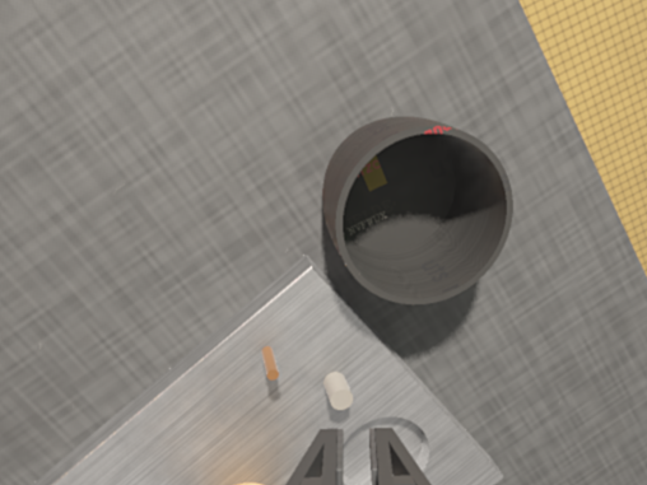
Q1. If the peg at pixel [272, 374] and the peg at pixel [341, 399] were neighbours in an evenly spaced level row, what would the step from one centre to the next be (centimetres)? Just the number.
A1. 3

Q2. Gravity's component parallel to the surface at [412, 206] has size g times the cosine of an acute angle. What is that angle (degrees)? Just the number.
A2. 90

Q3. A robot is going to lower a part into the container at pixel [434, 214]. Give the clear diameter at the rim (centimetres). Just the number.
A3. 6

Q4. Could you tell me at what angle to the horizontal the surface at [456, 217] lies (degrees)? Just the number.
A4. 80

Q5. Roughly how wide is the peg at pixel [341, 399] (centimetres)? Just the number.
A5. 1

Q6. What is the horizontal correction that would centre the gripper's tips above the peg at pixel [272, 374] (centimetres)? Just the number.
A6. 4

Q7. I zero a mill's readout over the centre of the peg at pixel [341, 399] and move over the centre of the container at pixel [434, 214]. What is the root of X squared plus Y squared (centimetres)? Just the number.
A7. 8

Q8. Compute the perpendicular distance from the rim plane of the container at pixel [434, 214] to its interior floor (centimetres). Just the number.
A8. 4

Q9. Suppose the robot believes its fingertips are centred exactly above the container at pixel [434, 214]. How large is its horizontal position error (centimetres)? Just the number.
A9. 5

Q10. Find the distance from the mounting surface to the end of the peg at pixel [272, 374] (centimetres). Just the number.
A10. 2

